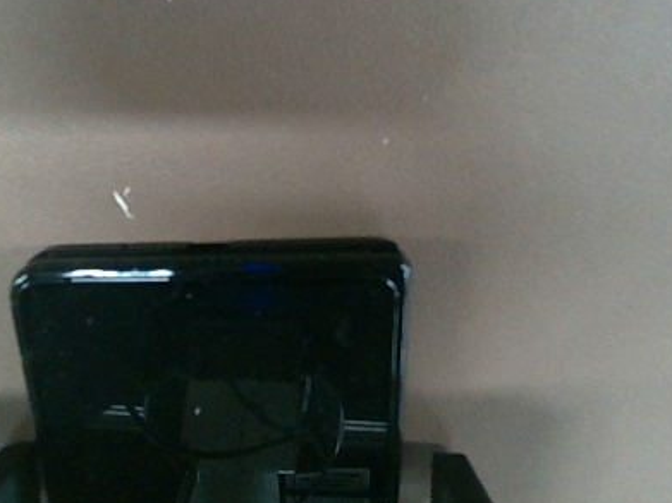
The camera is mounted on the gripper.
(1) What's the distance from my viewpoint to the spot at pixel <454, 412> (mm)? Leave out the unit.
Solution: 143
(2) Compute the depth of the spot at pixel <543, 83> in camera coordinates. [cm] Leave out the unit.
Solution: 11.5
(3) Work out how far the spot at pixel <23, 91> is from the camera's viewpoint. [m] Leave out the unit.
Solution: 0.107
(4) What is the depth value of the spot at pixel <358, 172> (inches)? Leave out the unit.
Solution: 4.7
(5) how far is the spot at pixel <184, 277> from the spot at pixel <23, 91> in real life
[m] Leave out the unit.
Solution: 0.041
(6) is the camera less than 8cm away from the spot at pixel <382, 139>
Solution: no
